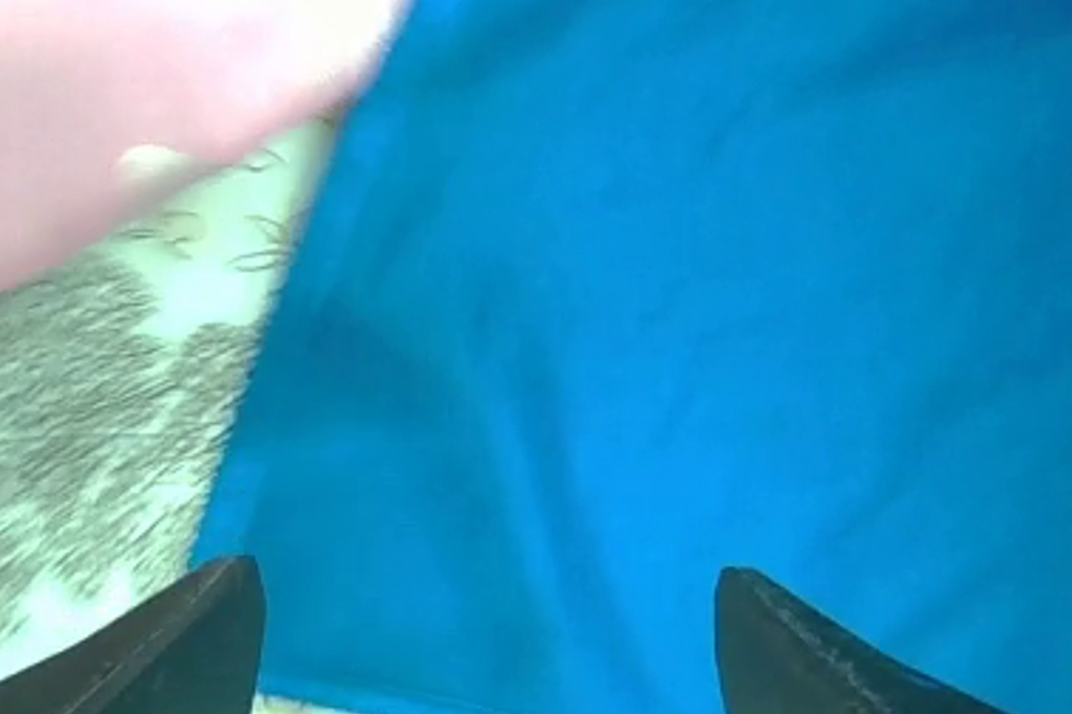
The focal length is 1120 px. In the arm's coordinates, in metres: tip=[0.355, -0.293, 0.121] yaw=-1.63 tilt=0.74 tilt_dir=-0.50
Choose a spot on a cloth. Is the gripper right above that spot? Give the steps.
Cloth: pixel (877, 179)
Going straight down, the gripper lands at: (342, 463)
Gap right in the image ~ 0.118 m
Gap up in the image ~ 0.056 m
Image right, in the arm's axes = (cos(yaw), sin(yaw)) = (cos(-1.63), sin(-1.63)) = (-0.059, -0.998)
Image up, in the arm's axes = (-sin(yaw), cos(yaw)) = (0.998, -0.059)
Move = gap right * image right + gap up * image up = 0.118 * (-0.059, -0.998) + 0.056 * (0.998, -0.059) = (0.049, -0.121) m
Goal = tip + move = (0.355, -0.293) + (0.049, -0.121) = (0.404, -0.414) m
Distance to move = sqrt(0.049**2 + (-0.121)**2) = 0.131 m
Lined up (within 0.02 m)? 0.131 >= 0.02, so no
